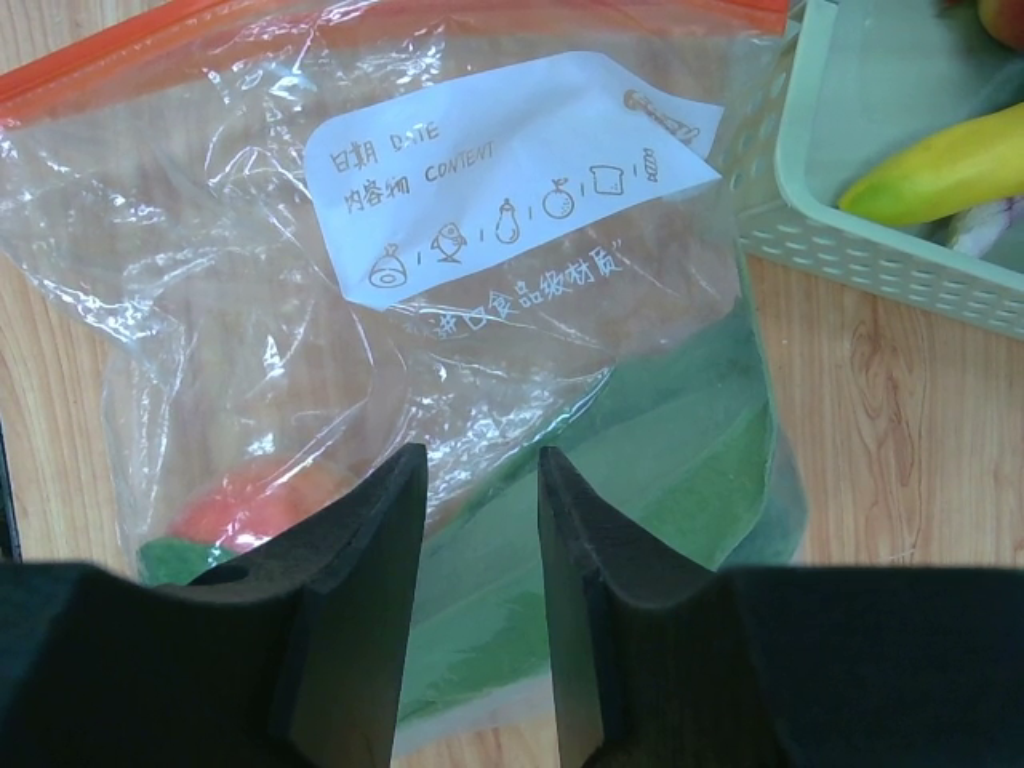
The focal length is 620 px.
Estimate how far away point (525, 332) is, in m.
0.175
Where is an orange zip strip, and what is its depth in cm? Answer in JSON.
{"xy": [69, 80], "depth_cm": 16.8}
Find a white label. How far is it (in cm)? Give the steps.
Position in the image: (439, 183)
Endpoints: (322, 226), (679, 97)
Apparent span = √((679 - 322)² + (226 - 97)²) = 380 px
Real span ≈ 11.2 cm
Distance from the camera = focal length · real span / apparent span = 620 · 11.2 / 380 = 18.3 cm
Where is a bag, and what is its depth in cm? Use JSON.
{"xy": [354, 231], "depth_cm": 16.4}
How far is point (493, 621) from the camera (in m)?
0.196
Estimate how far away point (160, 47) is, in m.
0.160
